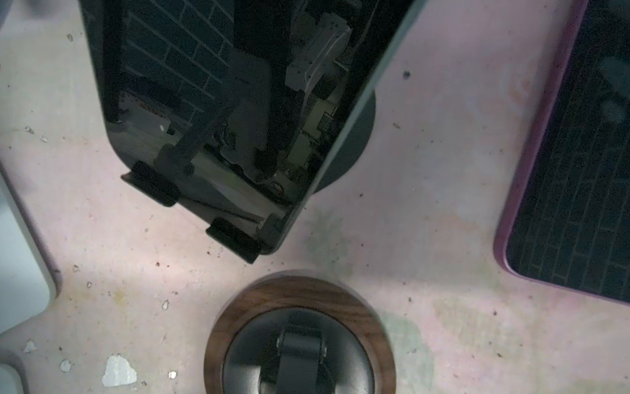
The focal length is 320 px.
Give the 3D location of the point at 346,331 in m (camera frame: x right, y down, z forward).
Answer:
(0.012, 0.050, 0.123)

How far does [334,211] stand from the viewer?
151 mm

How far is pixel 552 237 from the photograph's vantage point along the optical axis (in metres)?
0.144

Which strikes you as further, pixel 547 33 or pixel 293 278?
pixel 547 33

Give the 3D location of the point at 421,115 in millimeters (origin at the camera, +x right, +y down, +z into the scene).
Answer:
(45, -32, 151)

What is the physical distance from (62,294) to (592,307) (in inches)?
10.14

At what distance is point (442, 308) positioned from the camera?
0.494 feet

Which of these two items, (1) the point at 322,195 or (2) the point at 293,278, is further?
(1) the point at 322,195

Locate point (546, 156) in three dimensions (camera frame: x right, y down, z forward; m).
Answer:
(0.092, -0.014, 0.143)

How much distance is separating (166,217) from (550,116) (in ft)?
0.561

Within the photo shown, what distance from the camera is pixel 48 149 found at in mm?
151

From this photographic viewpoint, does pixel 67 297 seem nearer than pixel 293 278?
No

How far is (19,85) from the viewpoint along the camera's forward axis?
0.151 meters

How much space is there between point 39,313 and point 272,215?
5.74 inches

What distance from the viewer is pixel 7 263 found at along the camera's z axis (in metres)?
0.143

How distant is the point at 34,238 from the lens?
15.1cm

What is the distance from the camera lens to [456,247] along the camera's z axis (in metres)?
0.151

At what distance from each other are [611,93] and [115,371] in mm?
253

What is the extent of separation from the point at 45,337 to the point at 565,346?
0.262 m

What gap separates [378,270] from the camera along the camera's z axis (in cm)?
15.1

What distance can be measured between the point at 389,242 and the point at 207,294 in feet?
0.301
